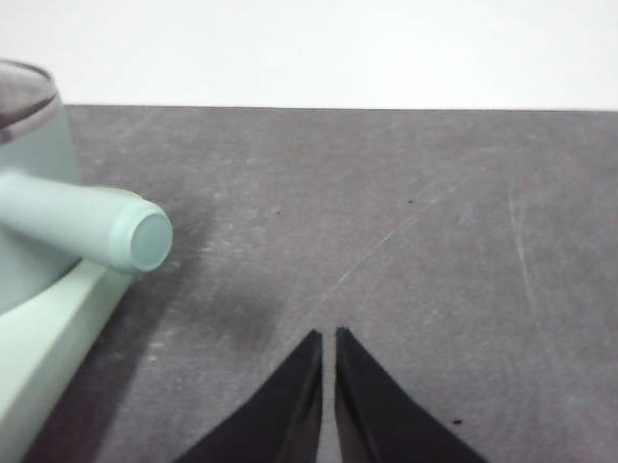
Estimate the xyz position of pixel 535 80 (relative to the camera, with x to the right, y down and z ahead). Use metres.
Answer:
(0.314, -0.209, 0.653)

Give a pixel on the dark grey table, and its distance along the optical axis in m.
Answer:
(402,222), 0.417 m

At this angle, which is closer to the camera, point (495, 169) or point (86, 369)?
point (86, 369)

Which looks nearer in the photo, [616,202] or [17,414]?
[17,414]

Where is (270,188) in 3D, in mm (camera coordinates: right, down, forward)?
(-39, -43, 478)

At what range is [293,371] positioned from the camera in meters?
0.097

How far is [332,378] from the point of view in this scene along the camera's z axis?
27.1 centimetres

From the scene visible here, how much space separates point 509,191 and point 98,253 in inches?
15.53

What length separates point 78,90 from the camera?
71.3cm

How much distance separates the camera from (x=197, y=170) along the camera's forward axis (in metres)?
0.514

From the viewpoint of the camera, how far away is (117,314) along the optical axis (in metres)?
0.321

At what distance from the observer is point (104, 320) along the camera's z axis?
0.279 metres

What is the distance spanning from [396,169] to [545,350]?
27.1 centimetres

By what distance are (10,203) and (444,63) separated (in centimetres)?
58.5

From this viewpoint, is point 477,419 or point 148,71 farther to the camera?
point 148,71

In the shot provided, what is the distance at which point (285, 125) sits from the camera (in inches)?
25.06

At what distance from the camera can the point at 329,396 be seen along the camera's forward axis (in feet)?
0.856

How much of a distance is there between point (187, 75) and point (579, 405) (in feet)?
2.062
